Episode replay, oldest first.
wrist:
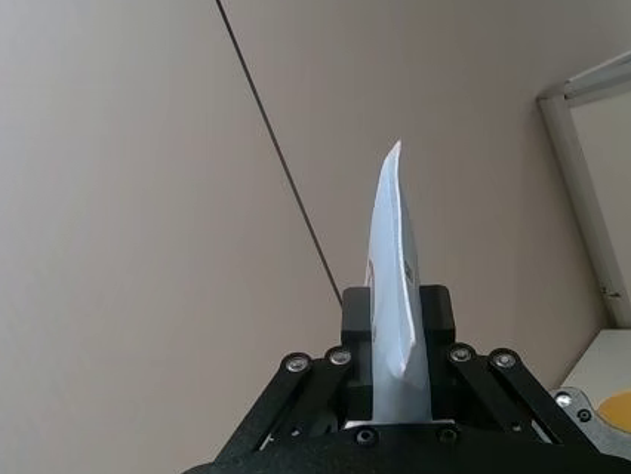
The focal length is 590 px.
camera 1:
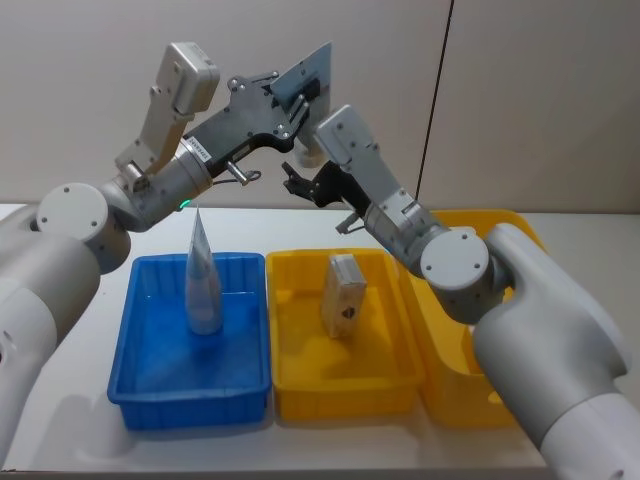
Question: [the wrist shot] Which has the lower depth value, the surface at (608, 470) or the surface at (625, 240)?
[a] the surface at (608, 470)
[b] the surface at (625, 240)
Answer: [a]

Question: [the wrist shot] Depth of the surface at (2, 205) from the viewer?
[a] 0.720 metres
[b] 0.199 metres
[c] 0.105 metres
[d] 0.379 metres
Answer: [d]

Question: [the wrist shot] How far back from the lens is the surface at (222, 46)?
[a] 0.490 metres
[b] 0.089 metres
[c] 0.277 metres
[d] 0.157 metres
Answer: [a]

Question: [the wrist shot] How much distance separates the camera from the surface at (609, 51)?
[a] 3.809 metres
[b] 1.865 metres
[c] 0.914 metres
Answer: [c]

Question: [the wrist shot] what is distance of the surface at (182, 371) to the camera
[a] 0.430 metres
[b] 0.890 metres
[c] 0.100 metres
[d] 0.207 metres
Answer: [a]

